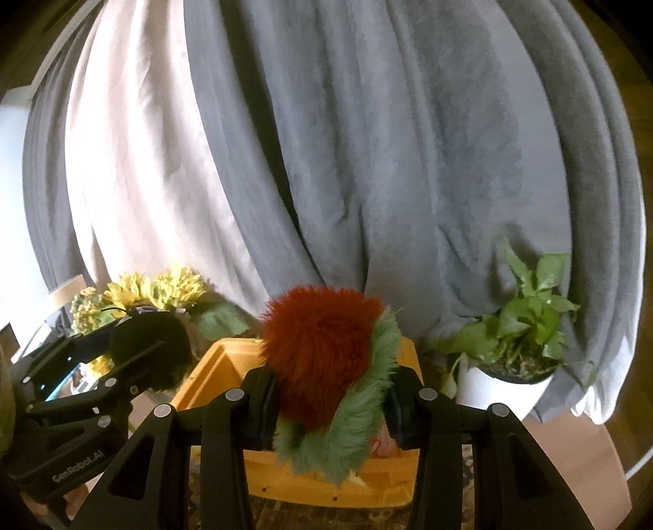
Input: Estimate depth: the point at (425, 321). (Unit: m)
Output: Maybe 0.373 m.
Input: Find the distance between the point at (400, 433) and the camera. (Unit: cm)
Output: Approximately 6.8 cm.
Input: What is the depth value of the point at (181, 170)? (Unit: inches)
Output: About 14.2 in.
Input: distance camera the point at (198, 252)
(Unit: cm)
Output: The point at (198, 252) sits about 39.7 cm away.
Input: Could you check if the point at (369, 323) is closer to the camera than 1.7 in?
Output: No
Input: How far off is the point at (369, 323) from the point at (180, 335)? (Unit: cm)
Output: I'd say 12.2 cm.
